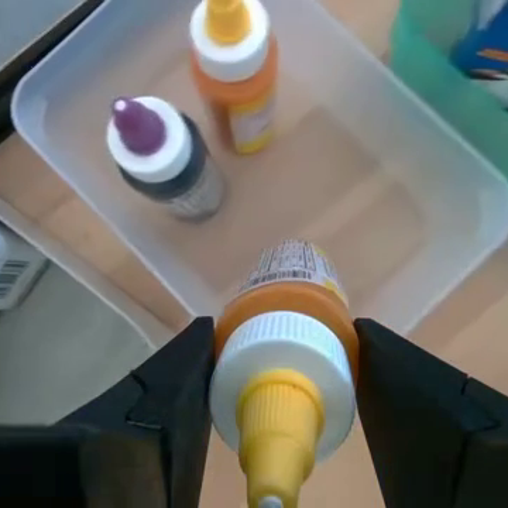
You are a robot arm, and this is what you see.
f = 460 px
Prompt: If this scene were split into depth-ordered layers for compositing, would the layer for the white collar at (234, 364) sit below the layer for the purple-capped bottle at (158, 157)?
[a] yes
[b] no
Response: [b] no

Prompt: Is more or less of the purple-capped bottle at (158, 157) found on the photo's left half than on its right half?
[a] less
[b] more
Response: [b] more

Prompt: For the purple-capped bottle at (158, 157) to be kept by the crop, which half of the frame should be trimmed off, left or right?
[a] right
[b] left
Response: [a] right

